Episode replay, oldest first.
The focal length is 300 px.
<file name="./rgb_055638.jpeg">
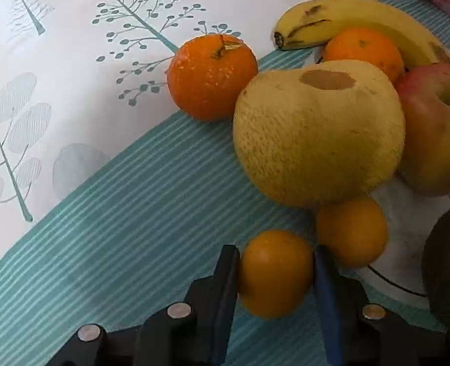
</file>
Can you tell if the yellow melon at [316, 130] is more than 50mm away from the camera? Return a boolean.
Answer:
true
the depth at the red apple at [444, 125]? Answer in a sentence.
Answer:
The camera sees the red apple at [444, 125] at a depth of 101mm.
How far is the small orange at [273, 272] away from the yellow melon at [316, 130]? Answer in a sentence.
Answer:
The straight-line distance between the small orange at [273, 272] and the yellow melon at [316, 130] is 52mm.
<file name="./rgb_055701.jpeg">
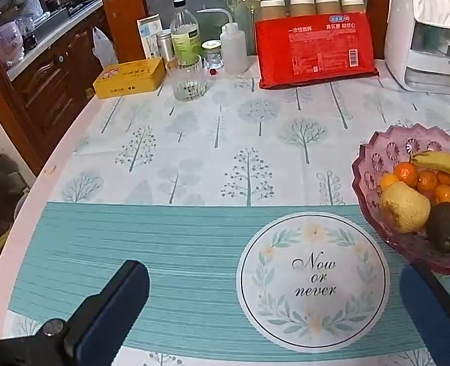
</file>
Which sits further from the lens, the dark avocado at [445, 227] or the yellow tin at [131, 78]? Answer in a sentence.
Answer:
Of the yellow tin at [131, 78] and the dark avocado at [445, 227], the more remote from the camera is the yellow tin.
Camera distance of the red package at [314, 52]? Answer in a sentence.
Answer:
The range from the camera to the red package at [314, 52] is 601mm.
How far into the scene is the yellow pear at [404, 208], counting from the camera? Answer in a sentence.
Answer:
From where the picture was taken, the yellow pear at [404, 208] is about 326mm away.
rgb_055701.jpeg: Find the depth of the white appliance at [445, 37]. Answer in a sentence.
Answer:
Measured from the camera, the white appliance at [445, 37] is 479mm away.
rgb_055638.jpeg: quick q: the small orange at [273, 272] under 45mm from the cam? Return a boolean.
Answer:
false
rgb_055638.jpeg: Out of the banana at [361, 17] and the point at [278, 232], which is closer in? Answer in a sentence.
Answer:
The banana at [361, 17] and the point at [278, 232] differ in depth, and the closer of them is the point at [278, 232].
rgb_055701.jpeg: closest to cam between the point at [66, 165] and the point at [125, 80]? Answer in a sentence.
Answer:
Between the point at [66, 165] and the point at [125, 80], the one that comes first in depth is the point at [66, 165].
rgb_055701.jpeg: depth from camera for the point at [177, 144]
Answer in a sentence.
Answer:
The point at [177, 144] appears at a camera distance of 580mm.
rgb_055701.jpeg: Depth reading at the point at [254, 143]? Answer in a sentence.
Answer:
The depth of the point at [254, 143] is 551mm.
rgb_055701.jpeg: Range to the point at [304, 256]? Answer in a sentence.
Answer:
The depth of the point at [304, 256] is 393mm.
